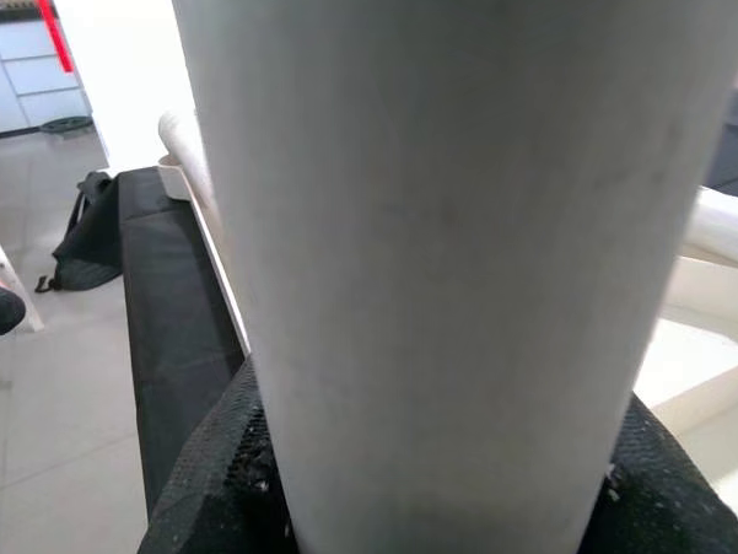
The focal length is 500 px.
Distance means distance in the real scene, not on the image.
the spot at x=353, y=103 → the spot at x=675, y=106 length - 28 mm
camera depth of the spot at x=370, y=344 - 53 mm
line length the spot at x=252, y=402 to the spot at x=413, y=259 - 36 mm
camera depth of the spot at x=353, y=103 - 44 mm
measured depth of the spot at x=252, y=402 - 70 mm
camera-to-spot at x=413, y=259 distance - 48 mm
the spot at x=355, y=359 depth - 54 mm
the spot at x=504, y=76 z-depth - 41 mm
